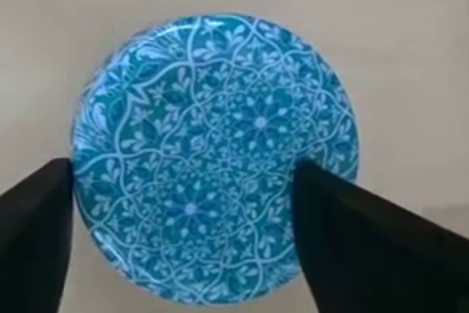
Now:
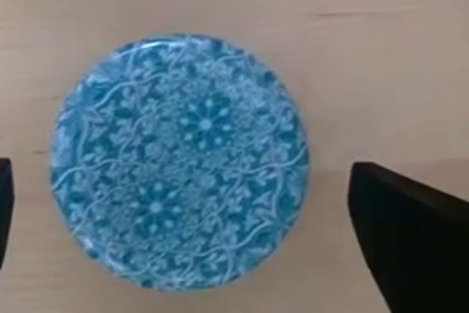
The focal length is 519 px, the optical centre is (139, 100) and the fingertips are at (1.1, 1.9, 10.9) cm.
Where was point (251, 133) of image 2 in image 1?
[306, 138]
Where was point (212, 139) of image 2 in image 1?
[264, 140]
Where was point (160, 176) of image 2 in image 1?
[201, 174]
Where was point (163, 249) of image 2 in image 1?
[191, 257]
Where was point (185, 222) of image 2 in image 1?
[219, 229]
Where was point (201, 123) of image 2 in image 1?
[256, 121]
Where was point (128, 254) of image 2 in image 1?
[152, 259]
